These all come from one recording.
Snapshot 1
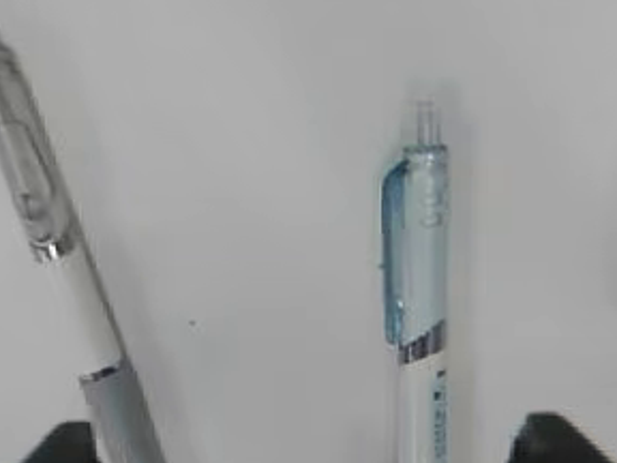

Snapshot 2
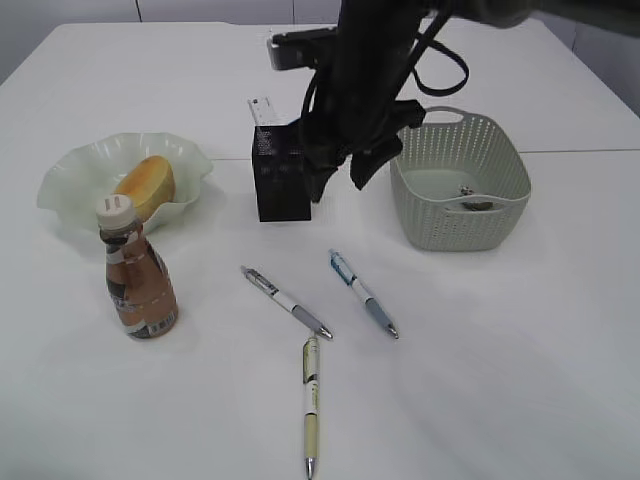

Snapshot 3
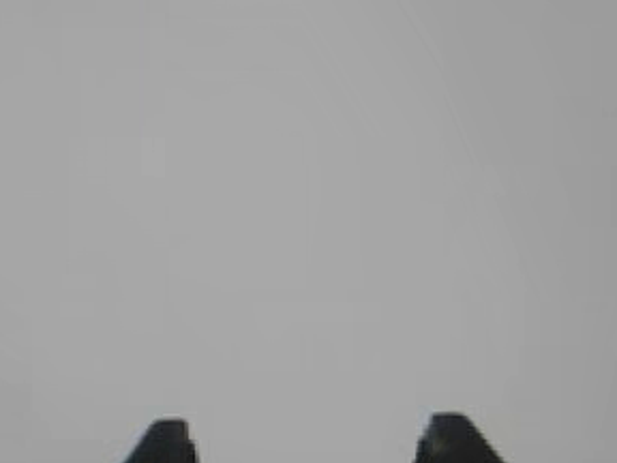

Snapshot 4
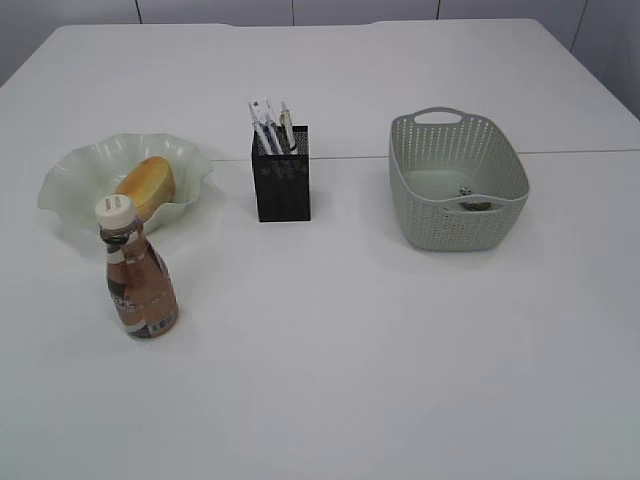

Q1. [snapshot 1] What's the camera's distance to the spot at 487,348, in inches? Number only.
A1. 10.3

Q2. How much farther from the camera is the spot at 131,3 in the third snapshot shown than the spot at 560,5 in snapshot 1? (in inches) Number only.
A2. 8.4

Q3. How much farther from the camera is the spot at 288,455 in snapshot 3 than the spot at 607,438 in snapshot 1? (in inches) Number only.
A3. 3.5

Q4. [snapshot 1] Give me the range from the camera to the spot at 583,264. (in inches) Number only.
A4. 10.2

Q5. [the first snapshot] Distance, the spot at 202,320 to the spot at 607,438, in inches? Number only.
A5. 4.1

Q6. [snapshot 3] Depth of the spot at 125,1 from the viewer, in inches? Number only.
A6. 18.4

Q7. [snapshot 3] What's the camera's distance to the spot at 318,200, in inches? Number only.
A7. 16.0

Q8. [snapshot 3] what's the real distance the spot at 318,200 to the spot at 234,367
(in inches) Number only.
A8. 3.0

